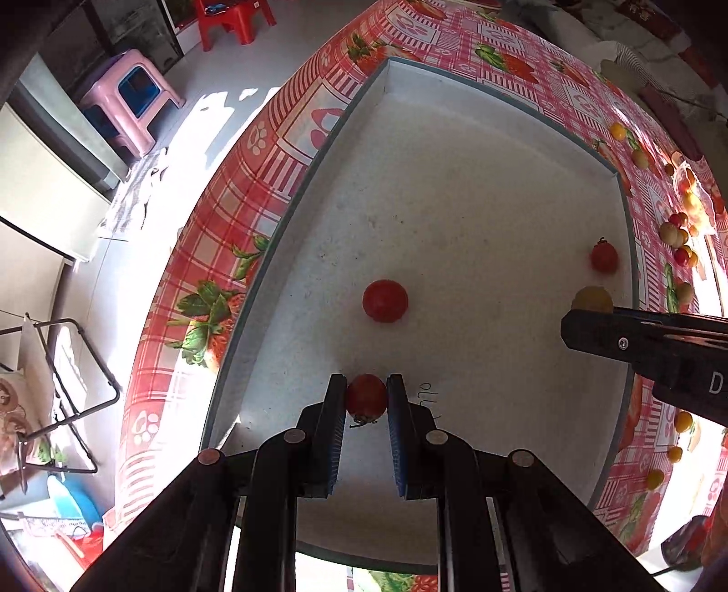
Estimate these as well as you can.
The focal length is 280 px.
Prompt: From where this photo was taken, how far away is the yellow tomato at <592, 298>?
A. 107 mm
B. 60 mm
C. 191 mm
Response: A.

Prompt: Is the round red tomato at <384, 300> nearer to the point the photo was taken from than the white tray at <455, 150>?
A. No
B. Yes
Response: B.

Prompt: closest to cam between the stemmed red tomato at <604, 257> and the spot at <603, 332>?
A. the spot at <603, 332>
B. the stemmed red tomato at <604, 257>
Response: A.

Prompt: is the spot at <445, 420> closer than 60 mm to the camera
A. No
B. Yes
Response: A.

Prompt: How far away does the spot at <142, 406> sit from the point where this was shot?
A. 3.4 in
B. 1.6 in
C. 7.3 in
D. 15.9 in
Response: A.

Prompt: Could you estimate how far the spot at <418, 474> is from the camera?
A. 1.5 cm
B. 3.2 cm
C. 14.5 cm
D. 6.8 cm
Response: D.

